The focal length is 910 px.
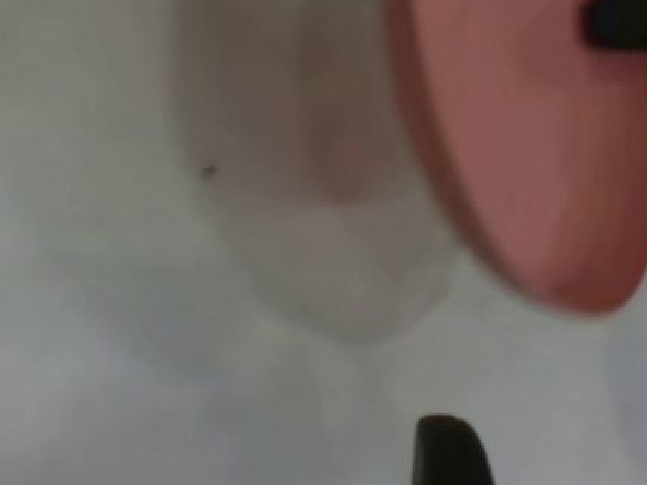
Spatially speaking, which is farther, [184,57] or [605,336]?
[605,336]

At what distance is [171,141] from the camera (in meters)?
0.202

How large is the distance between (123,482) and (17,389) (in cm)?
3.0

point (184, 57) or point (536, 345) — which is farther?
point (536, 345)

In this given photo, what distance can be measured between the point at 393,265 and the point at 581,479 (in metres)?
0.119

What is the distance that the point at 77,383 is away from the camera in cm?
18.2

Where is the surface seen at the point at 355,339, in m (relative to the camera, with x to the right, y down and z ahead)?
(0.008, 0.025, 0.236)

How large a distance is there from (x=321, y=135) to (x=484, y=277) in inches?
2.83

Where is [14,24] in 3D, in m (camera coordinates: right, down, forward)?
(-0.061, -0.043, 0.181)

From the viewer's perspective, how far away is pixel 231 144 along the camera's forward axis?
21.3cm

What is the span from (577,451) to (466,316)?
7.7cm

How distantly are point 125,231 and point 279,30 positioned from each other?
67mm

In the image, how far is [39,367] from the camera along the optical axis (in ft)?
0.581

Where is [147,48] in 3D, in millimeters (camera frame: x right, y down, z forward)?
(-38, -42, 200)

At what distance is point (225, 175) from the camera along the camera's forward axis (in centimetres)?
21.1

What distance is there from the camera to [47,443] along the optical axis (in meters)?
0.176

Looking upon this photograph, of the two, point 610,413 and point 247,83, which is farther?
point 610,413

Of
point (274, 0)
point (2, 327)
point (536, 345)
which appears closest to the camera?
point (2, 327)

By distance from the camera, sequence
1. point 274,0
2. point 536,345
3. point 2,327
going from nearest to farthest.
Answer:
1. point 2,327
2. point 274,0
3. point 536,345

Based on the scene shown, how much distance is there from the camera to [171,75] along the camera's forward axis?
20.4 centimetres

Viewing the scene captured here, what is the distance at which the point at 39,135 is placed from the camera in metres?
0.182

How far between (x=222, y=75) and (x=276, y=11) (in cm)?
2.4

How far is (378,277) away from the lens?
244 millimetres
